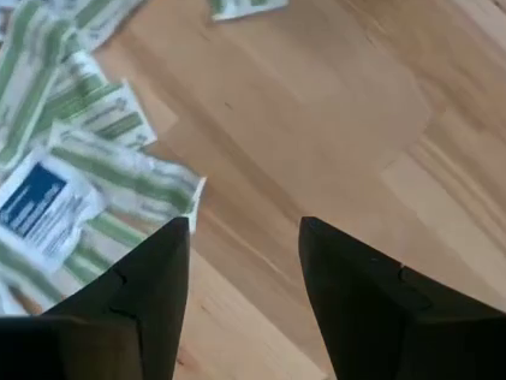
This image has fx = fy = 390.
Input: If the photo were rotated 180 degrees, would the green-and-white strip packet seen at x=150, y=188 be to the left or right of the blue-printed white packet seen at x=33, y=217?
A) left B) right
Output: A
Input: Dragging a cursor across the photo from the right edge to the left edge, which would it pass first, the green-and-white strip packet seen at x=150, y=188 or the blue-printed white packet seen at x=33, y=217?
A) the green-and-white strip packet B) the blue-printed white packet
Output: A
